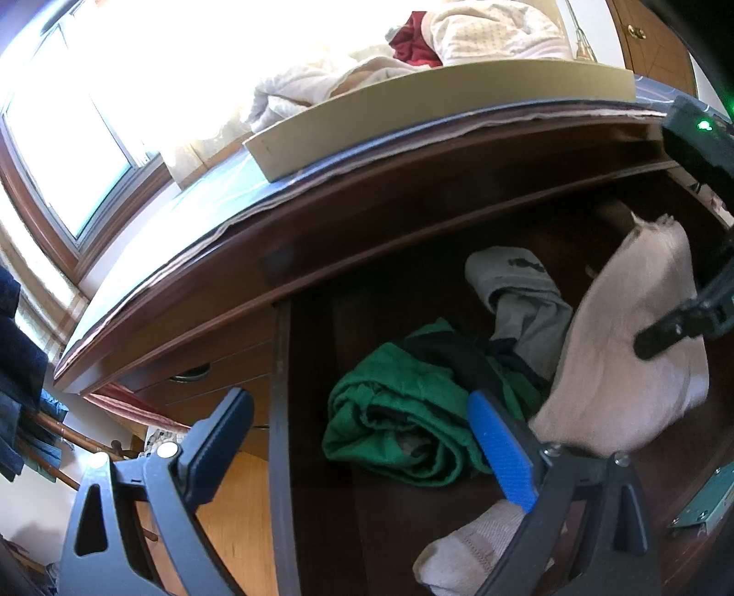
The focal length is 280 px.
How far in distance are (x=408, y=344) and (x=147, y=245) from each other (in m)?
0.292

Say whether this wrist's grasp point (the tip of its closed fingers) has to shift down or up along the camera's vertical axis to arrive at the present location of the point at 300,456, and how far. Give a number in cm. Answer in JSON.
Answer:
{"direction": "down", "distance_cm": 3.7}

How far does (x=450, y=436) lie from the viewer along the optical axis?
0.116 m

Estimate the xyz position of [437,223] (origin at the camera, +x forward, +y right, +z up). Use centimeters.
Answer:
(14.3, 4.2, 4.9)

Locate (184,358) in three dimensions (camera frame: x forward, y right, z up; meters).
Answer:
(0.251, -0.183, -0.047)

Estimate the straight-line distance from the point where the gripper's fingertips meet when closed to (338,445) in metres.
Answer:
0.044

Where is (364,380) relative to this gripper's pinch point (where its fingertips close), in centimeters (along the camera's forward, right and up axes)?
(0.7, 0.2, 0.1)

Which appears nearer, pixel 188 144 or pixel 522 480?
pixel 522 480

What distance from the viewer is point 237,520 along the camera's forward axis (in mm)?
714

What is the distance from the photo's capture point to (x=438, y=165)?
112 millimetres

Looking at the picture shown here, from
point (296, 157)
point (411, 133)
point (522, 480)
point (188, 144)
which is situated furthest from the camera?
point (188, 144)

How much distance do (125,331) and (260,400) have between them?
0.676 feet

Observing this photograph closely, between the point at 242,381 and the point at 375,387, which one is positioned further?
the point at 242,381

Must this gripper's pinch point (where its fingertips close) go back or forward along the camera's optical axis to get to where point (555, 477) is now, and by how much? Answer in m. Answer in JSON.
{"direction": "back", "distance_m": 0.081}

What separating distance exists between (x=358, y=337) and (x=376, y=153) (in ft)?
0.541

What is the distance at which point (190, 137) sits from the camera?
497 millimetres

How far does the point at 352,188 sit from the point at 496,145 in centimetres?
7.3

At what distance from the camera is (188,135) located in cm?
49.2

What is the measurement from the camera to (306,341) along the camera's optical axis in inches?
7.45

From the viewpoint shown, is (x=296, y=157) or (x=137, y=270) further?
(x=137, y=270)

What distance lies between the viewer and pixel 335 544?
11.2cm

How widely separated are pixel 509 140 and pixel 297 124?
10.9 cm

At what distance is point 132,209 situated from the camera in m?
0.606

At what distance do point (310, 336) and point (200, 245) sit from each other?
3.93 inches

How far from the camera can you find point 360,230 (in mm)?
139

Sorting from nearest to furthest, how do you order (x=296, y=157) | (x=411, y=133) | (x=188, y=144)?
1. (x=411, y=133)
2. (x=296, y=157)
3. (x=188, y=144)

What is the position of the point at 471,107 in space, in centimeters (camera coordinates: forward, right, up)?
(11.8, 6.3, 11.6)
